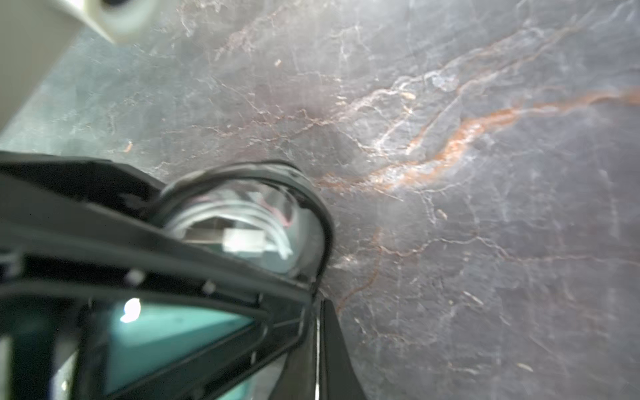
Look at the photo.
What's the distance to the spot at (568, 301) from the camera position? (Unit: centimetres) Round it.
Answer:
About 8cm.
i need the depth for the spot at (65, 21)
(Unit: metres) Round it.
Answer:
About 0.06m.
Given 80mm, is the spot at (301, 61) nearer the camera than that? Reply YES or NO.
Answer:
NO.
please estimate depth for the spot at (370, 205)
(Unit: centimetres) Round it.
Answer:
About 10cm.
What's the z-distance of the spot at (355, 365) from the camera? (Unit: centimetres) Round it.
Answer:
About 10cm.
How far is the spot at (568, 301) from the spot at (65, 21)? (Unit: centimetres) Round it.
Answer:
About 18cm.
